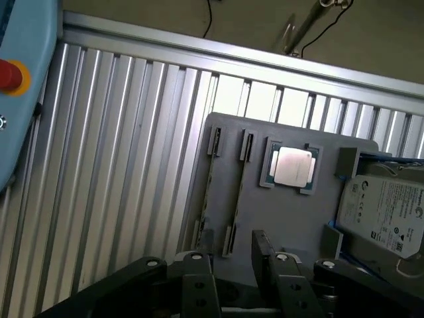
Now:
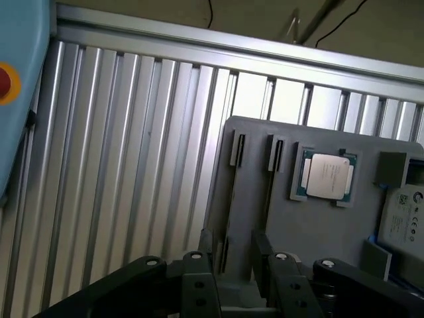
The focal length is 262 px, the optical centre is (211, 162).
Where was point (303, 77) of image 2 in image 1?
[275, 80]
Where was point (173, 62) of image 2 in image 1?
[162, 64]
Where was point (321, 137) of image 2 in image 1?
[289, 133]
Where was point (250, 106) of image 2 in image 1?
[229, 104]
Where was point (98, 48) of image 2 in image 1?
[98, 50]
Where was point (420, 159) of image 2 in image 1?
[368, 153]
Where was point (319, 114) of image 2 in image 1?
[289, 113]
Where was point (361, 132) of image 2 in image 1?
[325, 130]
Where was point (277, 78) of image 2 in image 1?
[253, 81]
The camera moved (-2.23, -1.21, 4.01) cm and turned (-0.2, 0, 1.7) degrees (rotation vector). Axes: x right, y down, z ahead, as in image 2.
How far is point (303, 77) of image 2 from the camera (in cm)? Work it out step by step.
Same point in image 1: (275, 80)
Lens distortion: small
With the camera's turn undone = (275, 80) rotated by (0.2, 0, -1.7) degrees = (273, 77)
Parallax in x = 273 - 303 = -30 px
Pixels from centre = 273 - 211 = 62 px
Depth = (focal length × move right - pixels from centre × move ahead) / parallax = (262 × (-2.23) - 62 × 4.01) / (-30) = (-584.26 - 248.62) / (-30) = -832.88 / (-30) = 27.8 cm
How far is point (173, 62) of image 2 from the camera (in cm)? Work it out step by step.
Same point in image 1: (162, 64)
Lens distortion: small
With the camera's turn undone = (162, 64) rotated by (0.2, 0, -1.7) degrees = (159, 64)
Parallax in x = 159 - 173 = -14 px
Pixels from centre = 159 - 211 = -52 px
Depth = (focal length × move right - pixels from centre × move ahead) / parallax = (262 × (-2.23) - (-52) × 4.01) / (-14) = (-584.26 - (-208.52)) / (-14) = -375.74 / (-14) = 26.8 cm
